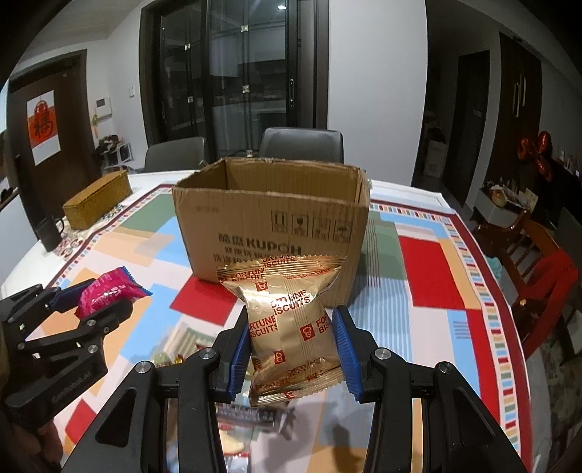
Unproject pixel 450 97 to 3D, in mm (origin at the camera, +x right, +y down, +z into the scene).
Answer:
(2271, -2231, 2081)

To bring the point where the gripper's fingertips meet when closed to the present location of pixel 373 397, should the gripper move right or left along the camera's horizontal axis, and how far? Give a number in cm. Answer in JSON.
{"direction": "right", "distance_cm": 2.5}

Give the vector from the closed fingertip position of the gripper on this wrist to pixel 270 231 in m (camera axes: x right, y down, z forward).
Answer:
(-0.026, -0.056, 0.105)

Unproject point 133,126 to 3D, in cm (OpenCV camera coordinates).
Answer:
(-147.6, -114.2, 142.2)

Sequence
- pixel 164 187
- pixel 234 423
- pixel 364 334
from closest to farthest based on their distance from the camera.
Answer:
pixel 364 334, pixel 234 423, pixel 164 187

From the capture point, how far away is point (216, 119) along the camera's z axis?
1.434 metres

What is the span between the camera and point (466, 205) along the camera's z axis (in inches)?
80.93

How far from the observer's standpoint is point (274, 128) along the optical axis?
0.913 metres

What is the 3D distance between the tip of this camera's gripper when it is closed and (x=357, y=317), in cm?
17.9

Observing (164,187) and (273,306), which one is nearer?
(273,306)

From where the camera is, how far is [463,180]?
214.9 cm

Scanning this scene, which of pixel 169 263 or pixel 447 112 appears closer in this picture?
pixel 169 263

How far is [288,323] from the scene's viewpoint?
0.308 feet

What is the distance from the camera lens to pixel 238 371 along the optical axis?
0.234ft

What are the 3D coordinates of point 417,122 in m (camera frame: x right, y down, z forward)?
(0.740, -0.774, 1.039)

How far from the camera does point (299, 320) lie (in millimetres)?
95

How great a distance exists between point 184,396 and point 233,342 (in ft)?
0.106

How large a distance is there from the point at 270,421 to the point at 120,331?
0.250m

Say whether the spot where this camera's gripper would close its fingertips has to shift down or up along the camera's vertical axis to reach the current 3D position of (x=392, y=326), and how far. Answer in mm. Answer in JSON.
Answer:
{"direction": "down", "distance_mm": 64}

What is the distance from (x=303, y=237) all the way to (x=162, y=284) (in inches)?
9.99

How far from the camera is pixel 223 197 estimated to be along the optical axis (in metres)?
0.223

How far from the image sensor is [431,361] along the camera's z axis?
216 mm

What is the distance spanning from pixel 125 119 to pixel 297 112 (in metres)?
1.640

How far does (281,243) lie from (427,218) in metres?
0.435

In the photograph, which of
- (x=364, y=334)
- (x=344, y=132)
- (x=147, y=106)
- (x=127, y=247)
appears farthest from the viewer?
(x=147, y=106)

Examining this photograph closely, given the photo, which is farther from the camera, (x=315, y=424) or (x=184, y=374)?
(x=315, y=424)

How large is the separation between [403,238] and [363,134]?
1049 millimetres
